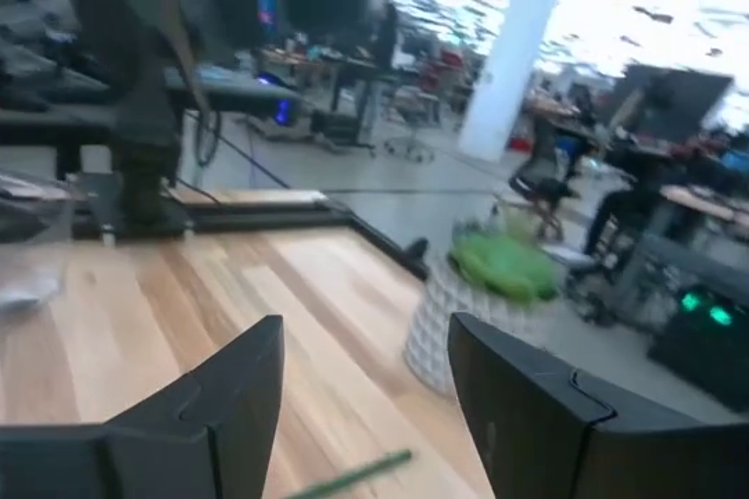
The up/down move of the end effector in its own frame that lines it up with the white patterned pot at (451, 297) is 143 millimetres down.
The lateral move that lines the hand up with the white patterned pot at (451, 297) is 113 millimetres right.
